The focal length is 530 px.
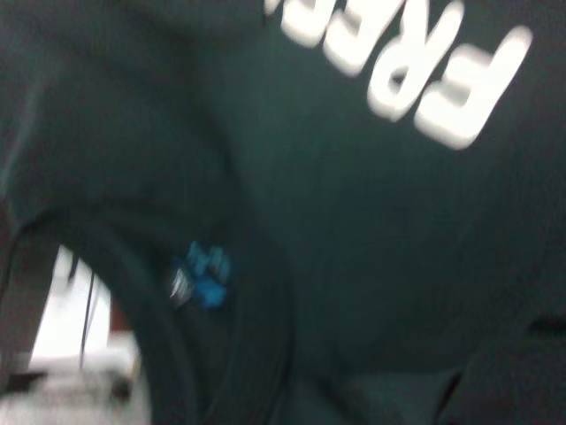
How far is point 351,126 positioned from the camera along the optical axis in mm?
288
